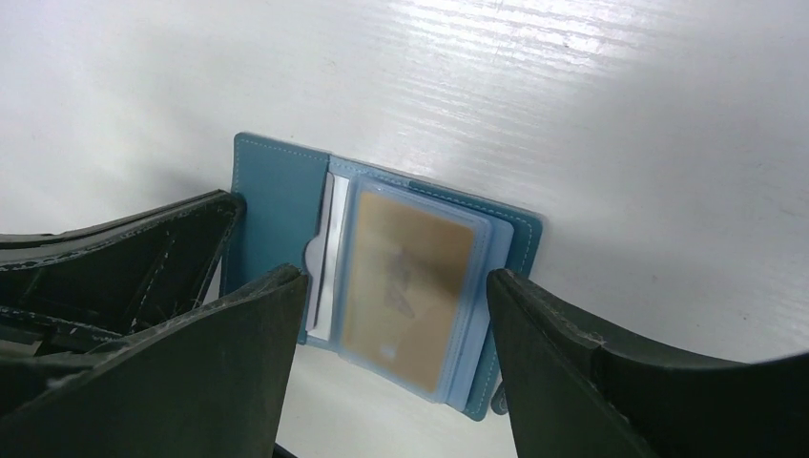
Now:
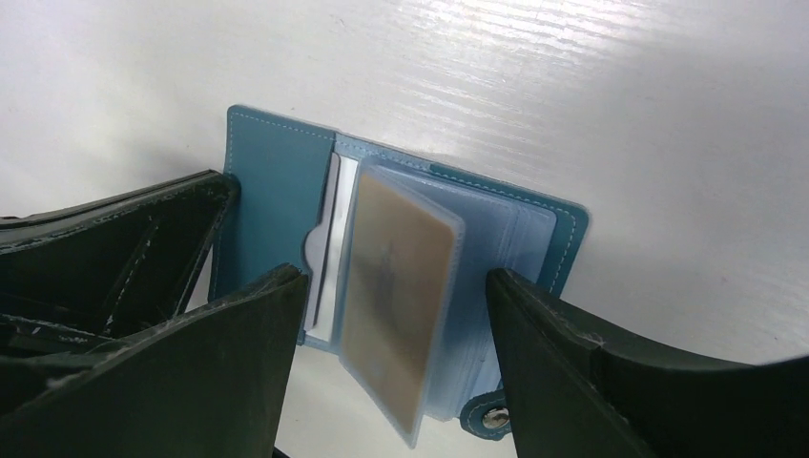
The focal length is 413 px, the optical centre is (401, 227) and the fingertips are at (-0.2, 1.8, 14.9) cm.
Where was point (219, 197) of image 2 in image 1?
[227, 213]
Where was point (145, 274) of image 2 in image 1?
[164, 282]
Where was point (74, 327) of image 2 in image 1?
[105, 328]
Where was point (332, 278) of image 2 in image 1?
[329, 283]
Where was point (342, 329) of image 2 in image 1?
[342, 328]
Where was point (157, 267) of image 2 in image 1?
[174, 276]
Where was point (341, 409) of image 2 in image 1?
[338, 405]
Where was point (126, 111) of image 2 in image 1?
[141, 138]
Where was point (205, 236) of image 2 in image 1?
[215, 248]
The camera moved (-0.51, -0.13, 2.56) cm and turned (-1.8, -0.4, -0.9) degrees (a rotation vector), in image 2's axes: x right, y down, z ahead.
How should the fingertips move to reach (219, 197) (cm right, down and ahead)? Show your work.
Match in image 1: (227, 213)
Lens distortion: small, but the point shifts too little to triangulate reliably
Estimated depth ≈ 18.9 cm
Right of the camera = (x - centre x) · depth / focal length = (219 - 401) · 18.9 / 413 = -8.3 cm
Down from the camera = (y - centre y) · depth / focal length = (197 - 227) · 18.9 / 413 = -1.4 cm
From the fingertips = (right, down, depth) - fingertips = (-8.3, -1.4, 18.9) - (-0.2, 1.8, 14.9) = (-8.1, -3.2, 4.0) cm
Between the fingers? no
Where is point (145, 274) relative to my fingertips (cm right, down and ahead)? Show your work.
Match in image 1: (164, 282)
Lens distortion: small
With the camera's turn undone = (164, 282) rotated by (1.8, 0.4, 0.9) degrees = (168, 265)
Parallax in x = 168 - 145 = 23 px
Pixels from centre = 168 - 401 = -233 px
Depth = (focal length · move right - pixels from centre · move ahead) / parallax = (413 · (-0.51) - (-233) · 2.56) / 23 = (-210.63 - (-596.48)) / 23 = 385.85 / 23 = 16.8 cm
Right of the camera = (x - centre x) · depth / focal length = (145 - 401) · 16.8 / 413 = -10.4 cm
Down from the camera = (y - centre y) · depth / focal length = (274 - 227) · 16.8 / 413 = 1.9 cm
From the fingertips = (right, down, depth) - fingertips = (-10.4, 1.9, 16.8) - (-0.2, 1.8, 14.9) = (-10.2, 0.1, 1.9) cm
Between the fingers? no
